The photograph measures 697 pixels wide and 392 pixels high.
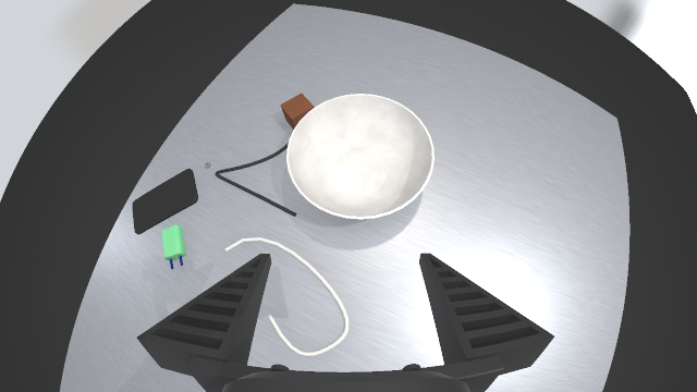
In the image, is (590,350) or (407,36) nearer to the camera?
(590,350)

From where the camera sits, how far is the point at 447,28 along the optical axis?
189.4cm

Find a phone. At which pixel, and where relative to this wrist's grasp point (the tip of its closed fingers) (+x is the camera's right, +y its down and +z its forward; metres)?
(164, 200), offset (-0.302, -0.022, 0.257)

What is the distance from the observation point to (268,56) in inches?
20.51

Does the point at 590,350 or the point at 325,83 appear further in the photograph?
the point at 325,83

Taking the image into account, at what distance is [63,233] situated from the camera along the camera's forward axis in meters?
1.331

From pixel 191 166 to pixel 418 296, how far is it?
412 mm

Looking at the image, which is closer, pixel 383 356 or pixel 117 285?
pixel 383 356

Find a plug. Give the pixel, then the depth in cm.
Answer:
(173, 244), 34.3 cm

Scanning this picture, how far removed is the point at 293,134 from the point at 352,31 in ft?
1.156

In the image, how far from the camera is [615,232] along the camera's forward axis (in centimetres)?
33.1

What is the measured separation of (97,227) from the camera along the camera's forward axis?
52.75 inches

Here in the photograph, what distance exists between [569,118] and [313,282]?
1.906 ft

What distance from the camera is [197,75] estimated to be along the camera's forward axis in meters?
1.811

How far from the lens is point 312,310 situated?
324 mm

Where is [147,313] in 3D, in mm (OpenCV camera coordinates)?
(-312, 182, 322)

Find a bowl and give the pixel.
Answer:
[361, 156]

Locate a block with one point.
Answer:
[296,109]

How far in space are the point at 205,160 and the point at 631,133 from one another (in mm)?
2938

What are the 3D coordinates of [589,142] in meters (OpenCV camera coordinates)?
(0.495, -0.111, 0.406)

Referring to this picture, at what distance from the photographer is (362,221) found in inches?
14.50
